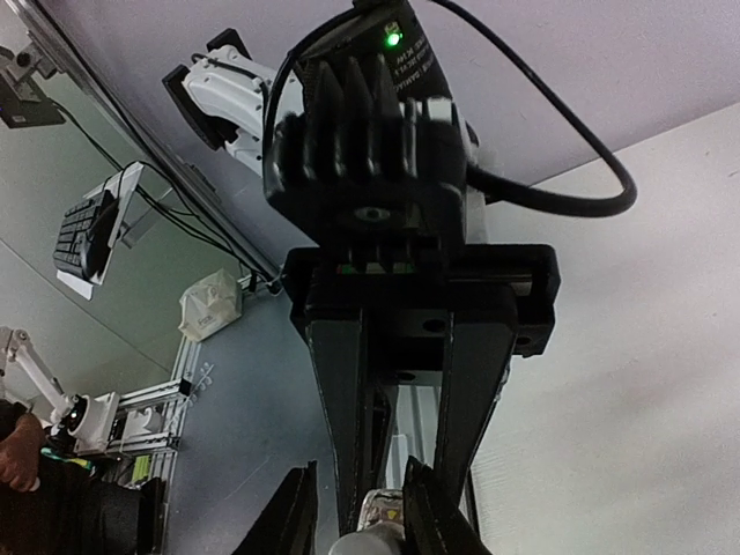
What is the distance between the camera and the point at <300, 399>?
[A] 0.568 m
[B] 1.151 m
A

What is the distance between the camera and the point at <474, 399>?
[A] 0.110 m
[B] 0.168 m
A

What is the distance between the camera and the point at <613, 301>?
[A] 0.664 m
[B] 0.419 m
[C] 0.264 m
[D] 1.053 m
B

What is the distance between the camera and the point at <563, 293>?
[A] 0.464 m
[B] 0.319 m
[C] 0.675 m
A

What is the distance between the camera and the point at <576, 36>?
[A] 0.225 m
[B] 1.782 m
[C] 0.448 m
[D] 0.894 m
C

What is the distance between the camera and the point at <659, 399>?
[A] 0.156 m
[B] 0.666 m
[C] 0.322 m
C

